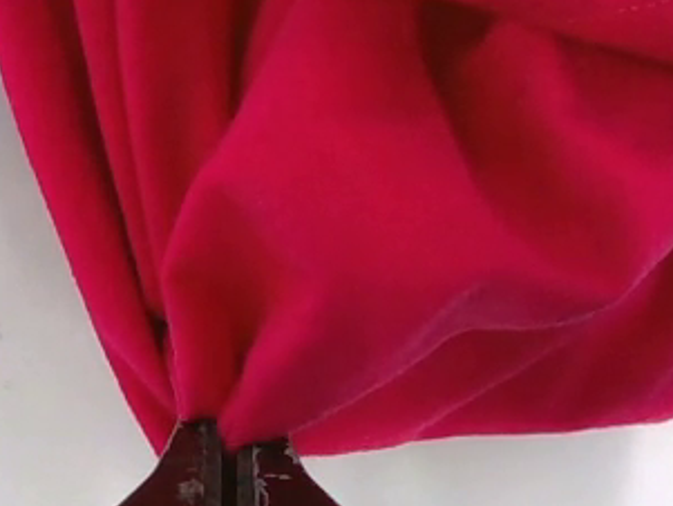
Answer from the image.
distance from camera to the point at <119, 157> - 138mm.
camera depth of the point at <334, 390> - 126mm.
the point at <287, 348> observed depth - 123mm.
